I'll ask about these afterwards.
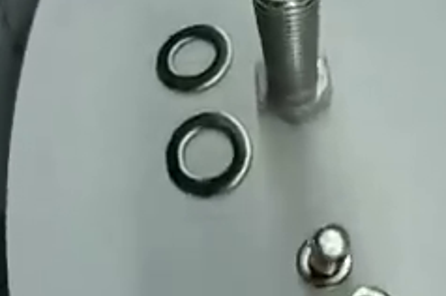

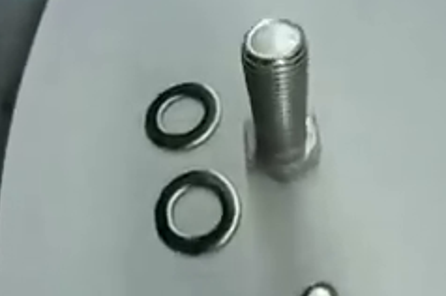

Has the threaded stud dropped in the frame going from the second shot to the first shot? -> No
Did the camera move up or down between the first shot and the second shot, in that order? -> Up
